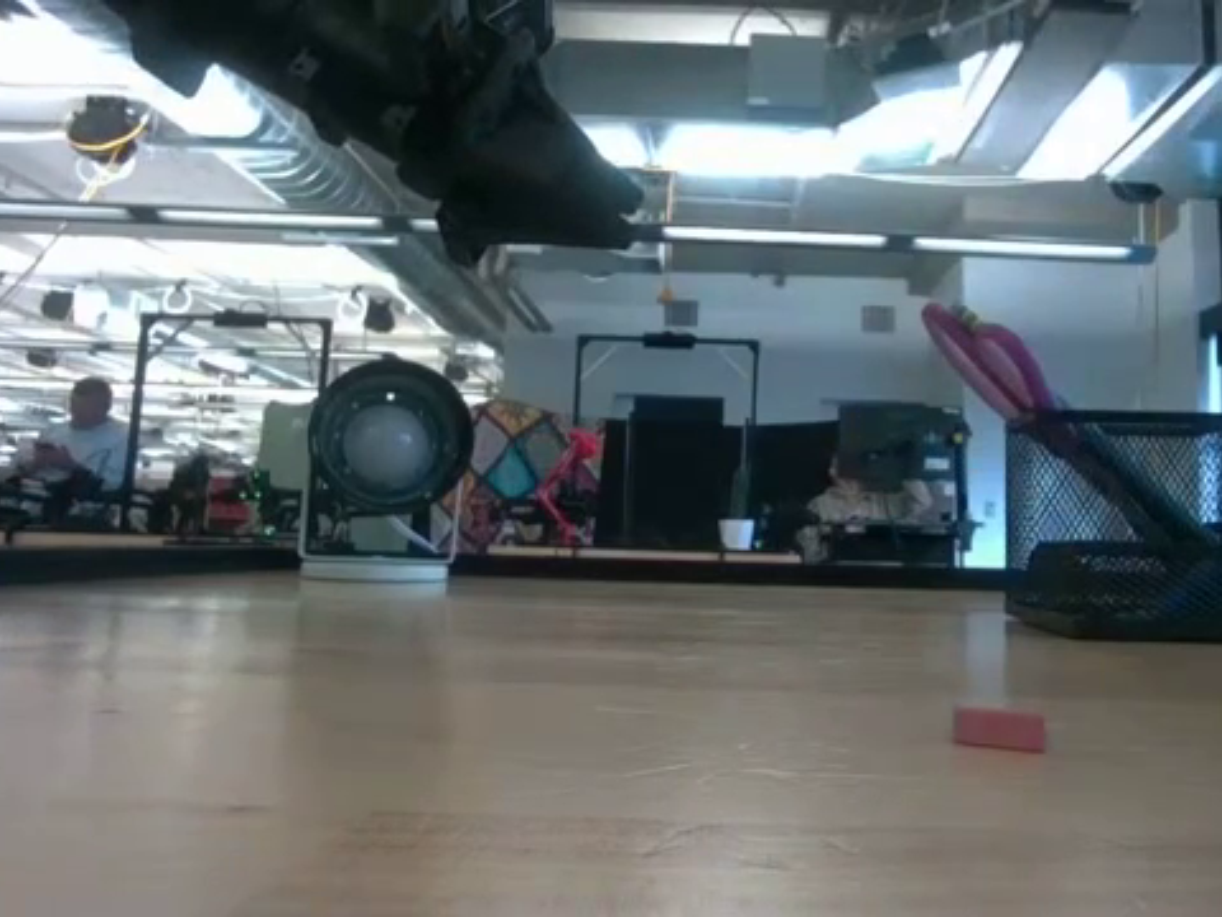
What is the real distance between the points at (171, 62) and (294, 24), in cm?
6.4
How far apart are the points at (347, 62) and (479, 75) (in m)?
0.062
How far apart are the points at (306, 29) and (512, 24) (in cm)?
8.7
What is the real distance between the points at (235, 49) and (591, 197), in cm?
15.8
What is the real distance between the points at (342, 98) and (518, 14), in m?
0.089
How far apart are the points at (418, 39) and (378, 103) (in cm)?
8.1
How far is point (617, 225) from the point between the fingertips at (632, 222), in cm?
1.6
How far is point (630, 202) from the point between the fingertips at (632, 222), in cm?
1.9
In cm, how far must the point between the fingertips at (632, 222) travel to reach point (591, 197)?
3.0
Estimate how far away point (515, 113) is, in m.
0.347
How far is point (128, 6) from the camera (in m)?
0.365
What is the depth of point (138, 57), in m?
0.342
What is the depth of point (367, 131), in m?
0.353
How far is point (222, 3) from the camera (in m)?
0.336
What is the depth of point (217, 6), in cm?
33.6
